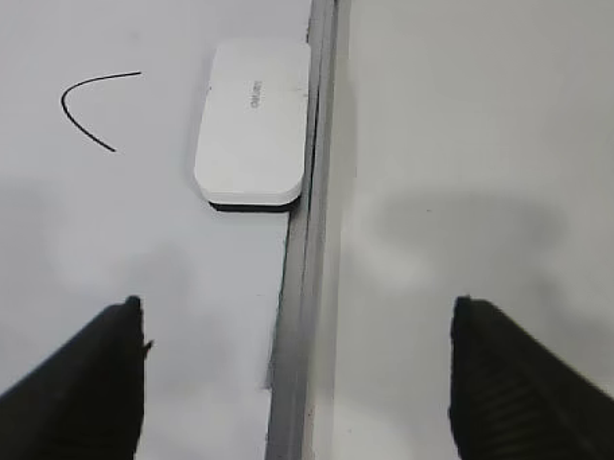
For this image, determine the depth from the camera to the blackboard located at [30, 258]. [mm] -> Around 364mm
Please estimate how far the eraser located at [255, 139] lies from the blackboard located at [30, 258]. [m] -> Around 0.142m
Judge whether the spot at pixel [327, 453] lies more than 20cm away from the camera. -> Yes
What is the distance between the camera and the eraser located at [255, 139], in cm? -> Around 39.1cm
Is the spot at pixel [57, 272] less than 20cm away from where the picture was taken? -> No
